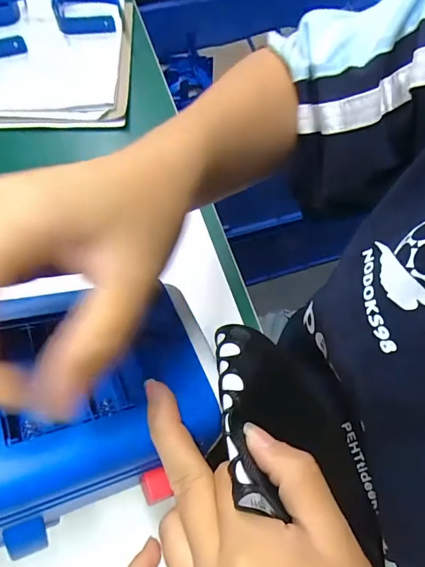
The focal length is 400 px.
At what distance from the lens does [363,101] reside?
0.234m

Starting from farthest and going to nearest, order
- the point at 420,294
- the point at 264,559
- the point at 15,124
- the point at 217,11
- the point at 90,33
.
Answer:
the point at 217,11
the point at 90,33
the point at 15,124
the point at 420,294
the point at 264,559

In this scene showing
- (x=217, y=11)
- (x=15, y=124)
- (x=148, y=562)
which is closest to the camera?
(x=148, y=562)

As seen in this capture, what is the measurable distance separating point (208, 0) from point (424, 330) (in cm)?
100.2

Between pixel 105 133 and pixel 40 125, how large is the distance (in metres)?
0.067

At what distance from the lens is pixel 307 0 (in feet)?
3.387

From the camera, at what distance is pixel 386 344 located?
206mm

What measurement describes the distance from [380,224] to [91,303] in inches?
6.89

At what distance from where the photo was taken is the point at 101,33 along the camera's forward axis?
0.546 metres

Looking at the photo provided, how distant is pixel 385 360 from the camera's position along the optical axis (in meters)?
0.206

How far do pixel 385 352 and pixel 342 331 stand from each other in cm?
3.8

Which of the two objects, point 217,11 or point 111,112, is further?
point 217,11

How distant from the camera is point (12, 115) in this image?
474 mm

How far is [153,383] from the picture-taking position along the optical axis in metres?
0.176

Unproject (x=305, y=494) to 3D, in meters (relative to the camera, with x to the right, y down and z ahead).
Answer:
(0.035, 0.079, 0.138)

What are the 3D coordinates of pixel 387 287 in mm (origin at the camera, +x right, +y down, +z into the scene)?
(95, 4, 208)

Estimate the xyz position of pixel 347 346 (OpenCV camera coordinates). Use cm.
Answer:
(8.3, 4.1, 23.6)

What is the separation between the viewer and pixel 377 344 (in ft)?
0.689

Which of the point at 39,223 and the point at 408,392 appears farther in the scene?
the point at 408,392

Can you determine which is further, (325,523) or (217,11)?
(217,11)

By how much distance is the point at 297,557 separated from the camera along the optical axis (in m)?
0.123

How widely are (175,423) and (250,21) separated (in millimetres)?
1100

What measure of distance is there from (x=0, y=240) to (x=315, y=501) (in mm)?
135
